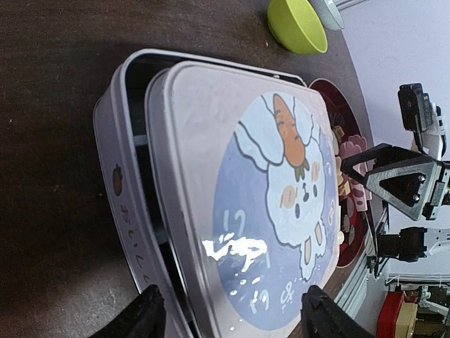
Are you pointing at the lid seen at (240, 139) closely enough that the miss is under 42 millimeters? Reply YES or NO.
NO
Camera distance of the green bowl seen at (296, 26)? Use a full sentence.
The green bowl seen at (296, 26) lies at roughly 246 millimeters from the camera.
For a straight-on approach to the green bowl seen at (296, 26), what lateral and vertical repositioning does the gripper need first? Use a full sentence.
The in-plane displacement between the gripper axis and the green bowl seen at (296, 26) amounts to 77 millimeters right and 154 millimeters up.
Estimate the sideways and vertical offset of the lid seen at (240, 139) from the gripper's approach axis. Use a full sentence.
The in-plane displacement from the gripper axis to the lid seen at (240, 139) amounts to 3 millimeters right and 56 millimeters up.
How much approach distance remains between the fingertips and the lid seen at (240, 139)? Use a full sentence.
The along-axis distance from the fingertips to the lid seen at (240, 139) works out to 47 millimeters.
